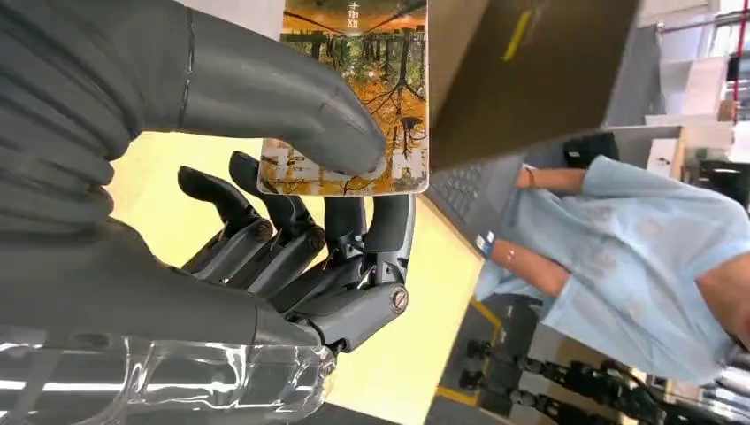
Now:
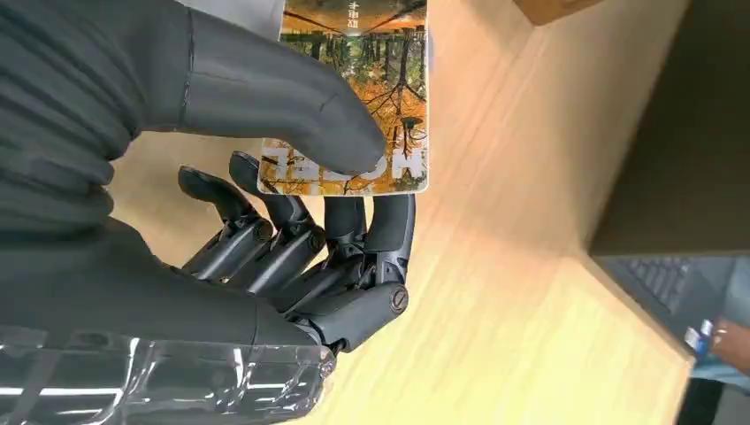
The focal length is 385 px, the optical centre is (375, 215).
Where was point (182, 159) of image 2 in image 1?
hidden
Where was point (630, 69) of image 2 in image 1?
[440, 66]
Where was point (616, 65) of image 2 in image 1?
[431, 62]
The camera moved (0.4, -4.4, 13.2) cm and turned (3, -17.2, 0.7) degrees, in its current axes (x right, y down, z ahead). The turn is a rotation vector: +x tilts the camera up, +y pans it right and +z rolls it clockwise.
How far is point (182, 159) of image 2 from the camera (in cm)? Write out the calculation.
Match in image 1: hidden, so can't triangulate
Depth by eye ≈ 17.3 cm
